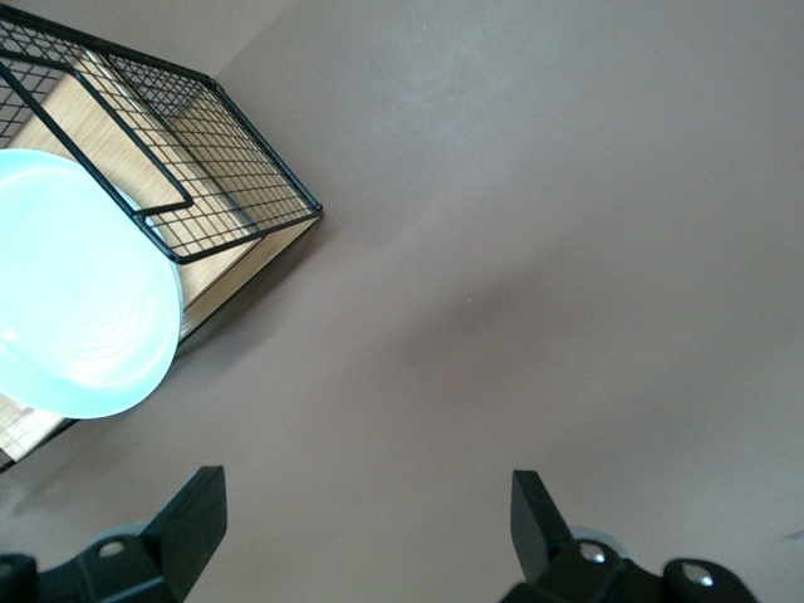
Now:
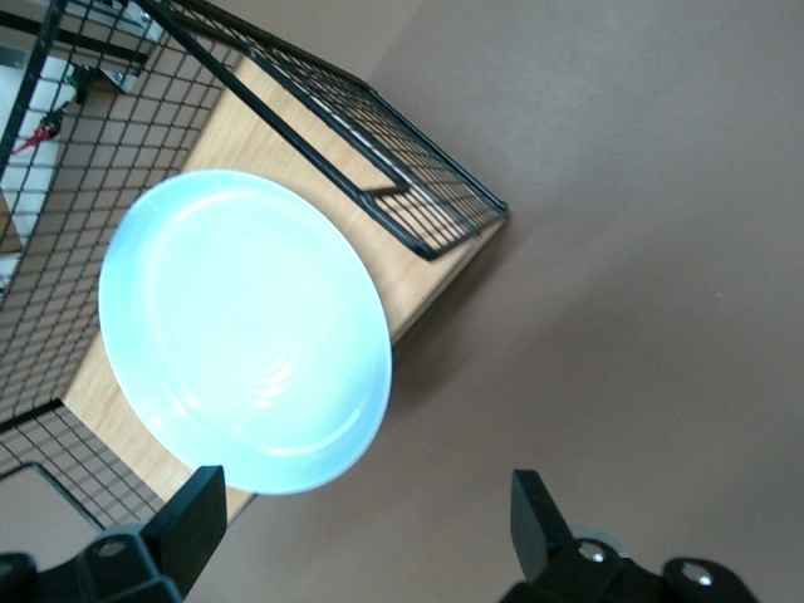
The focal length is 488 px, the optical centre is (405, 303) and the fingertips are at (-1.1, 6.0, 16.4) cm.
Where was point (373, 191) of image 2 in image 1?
[151, 209]
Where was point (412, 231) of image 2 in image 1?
[173, 241]
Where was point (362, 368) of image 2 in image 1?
[159, 327]
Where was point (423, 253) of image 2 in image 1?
[175, 259]
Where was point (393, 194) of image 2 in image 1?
[175, 209]
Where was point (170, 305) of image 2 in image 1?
out of view
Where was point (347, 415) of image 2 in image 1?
[148, 359]
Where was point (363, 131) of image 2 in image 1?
[177, 143]
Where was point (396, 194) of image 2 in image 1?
[178, 209]
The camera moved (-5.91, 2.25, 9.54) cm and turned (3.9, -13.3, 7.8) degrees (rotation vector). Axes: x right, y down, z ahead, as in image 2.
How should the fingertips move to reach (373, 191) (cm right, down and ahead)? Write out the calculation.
Same point in image 1: (151, 209)
Lens distortion: small
Without the rotation = (151, 209) rotated by (-3.9, 13.3, -7.8) degrees = (276, 274)
Shift in x = 276 − 373 = -97 px
Pixels from centre = 276 − 405 = -129 px
Depth = (focal length × move right − pixels from centre × move ahead) / shift = (488 × (-5.91) − (-129) × 9.54) / (-97) = (-2884.08 − (-1230.66)) / (-97) = -1653.42 / (-97) = 17.0 cm
Right of the camera = (x − centre x) × depth / focal length = (373 − 405) × 17.0 / 488 = -1.1 cm
Down from the camera = (y − centre y) × depth / focal length = (191 − 303) × 17.0 / 488 = -3.9 cm
Offset = (right, down, depth) − fingertips = (-1.1, -3.9, 17.0) − (-1.1, 6.0, 16.4) = (0.0, -9.9, 0.6) cm
Between the fingers? no
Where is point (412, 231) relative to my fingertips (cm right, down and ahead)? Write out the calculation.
Same point in image 1: (173, 241)
Lens distortion: small
Without the rotation = (173, 241) rotated by (-3.9, 13.3, -7.8) degrees = (297, 300)
Shift in x = 297 − 412 = -115 px
Pixels from centre = 297 − 405 = -108 px
Depth = (focal length × move right − pixels from centre × move ahead) / shift = (488 × (-5.91) − (-108) × 9.54) / (-115) = (-2884.08 − (-1030.32)) / (-115) = -1853.76 / (-115) = 16.1 cm
Right of the camera = (x − centre x) × depth / focal length = (412 − 405) × 16.1 / 488 = 0.2 cm
Down from the camera = (y − centre y) × depth / focal length = (231 − 303) × 16.1 / 488 = -2.4 cm
Offset = (right, down, depth) − fingertips = (0.2, -2.4, 16.1) − (-1.1, 6.0, 16.4) = (1.3, -8.4, -0.3) cm
Between the fingers? no
